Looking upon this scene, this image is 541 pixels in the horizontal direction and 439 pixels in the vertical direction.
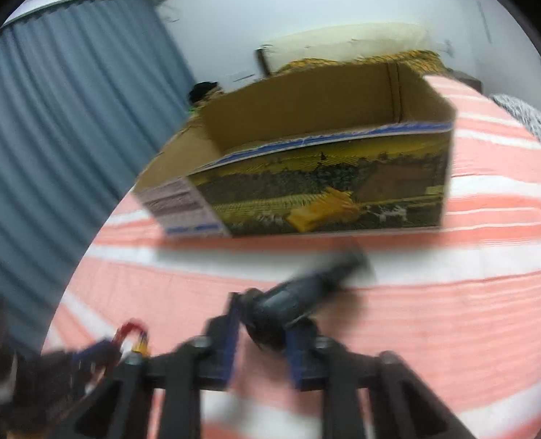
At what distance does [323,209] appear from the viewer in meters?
0.17

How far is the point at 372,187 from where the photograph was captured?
0.484 feet

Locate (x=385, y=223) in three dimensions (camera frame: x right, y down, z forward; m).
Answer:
(0.096, 0.002, 0.168)

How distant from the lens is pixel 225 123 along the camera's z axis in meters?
0.34

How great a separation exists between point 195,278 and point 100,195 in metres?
1.34

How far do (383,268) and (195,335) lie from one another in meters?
0.16

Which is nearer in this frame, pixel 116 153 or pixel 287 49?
pixel 116 153

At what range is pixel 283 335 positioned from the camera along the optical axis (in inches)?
3.65

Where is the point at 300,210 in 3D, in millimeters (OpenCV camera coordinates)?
(24, -8, 181)

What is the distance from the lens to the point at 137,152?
4.544 feet

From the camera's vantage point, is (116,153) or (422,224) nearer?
(422,224)

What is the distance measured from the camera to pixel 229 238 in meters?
0.23

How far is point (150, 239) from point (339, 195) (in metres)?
0.27

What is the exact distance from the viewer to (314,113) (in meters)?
0.30

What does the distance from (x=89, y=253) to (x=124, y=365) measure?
1.520ft

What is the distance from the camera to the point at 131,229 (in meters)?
0.34

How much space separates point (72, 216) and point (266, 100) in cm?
128.4

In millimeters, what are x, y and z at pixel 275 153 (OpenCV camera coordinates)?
(4, -44, 145)

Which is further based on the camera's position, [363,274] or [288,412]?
[363,274]

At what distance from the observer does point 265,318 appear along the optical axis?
94 millimetres

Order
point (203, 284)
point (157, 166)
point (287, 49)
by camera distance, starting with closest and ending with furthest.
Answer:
point (203, 284)
point (157, 166)
point (287, 49)

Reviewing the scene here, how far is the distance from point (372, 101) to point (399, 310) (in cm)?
26.8

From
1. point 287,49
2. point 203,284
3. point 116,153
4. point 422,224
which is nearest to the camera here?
point 422,224
